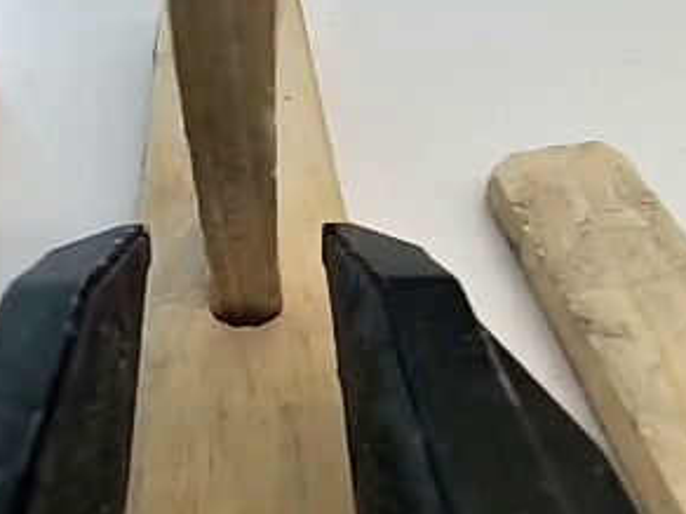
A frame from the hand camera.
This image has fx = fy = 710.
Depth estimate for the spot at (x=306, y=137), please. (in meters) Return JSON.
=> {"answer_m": 0.15}
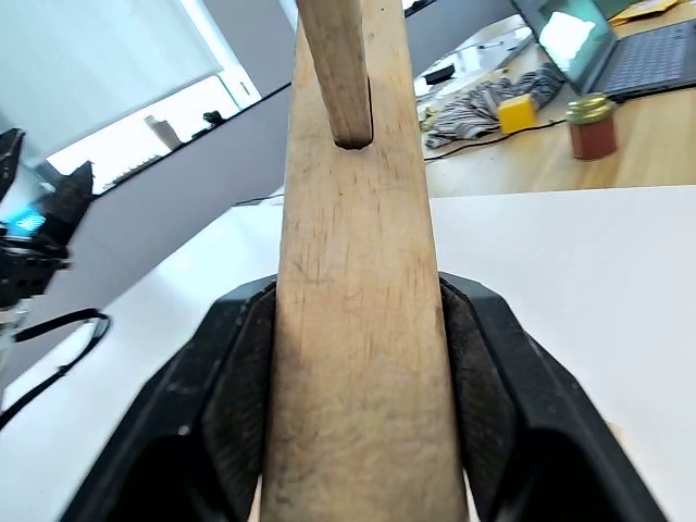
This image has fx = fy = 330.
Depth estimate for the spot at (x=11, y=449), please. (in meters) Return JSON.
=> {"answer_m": 0.48}
